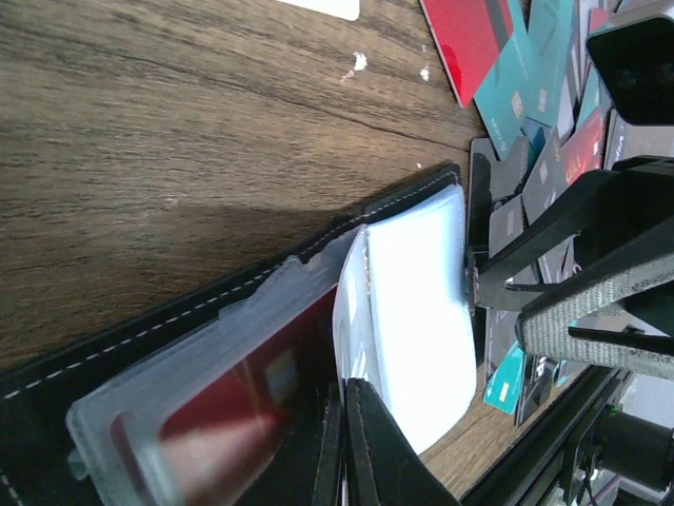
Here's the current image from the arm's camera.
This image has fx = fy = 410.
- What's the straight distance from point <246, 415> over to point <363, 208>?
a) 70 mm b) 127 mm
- a)
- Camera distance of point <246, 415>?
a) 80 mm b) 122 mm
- a)
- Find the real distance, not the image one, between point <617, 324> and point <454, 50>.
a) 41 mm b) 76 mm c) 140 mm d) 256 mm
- c)
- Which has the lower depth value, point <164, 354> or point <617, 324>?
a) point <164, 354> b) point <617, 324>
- a)
